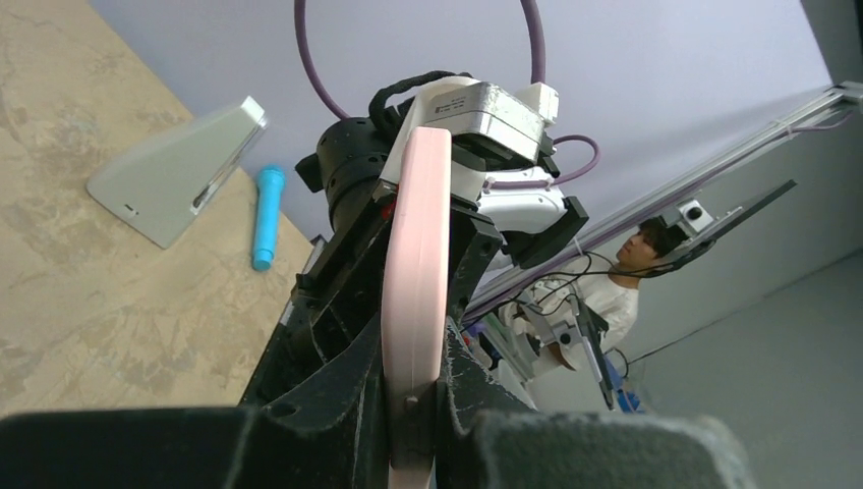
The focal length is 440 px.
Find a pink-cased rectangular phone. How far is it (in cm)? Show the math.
Position in the image: (417, 254)
Edge pixels: (382, 306), (445, 309)
Span in the image = √((445 - 382)² + (309 - 306)²) = 63 px
Real span ≈ 1.3 cm
Depth = focal length · real span / span in the image = 440 · 1.3 / 63 = 9.1 cm
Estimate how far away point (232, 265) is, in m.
0.619
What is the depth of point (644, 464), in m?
0.031
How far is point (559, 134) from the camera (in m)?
0.783
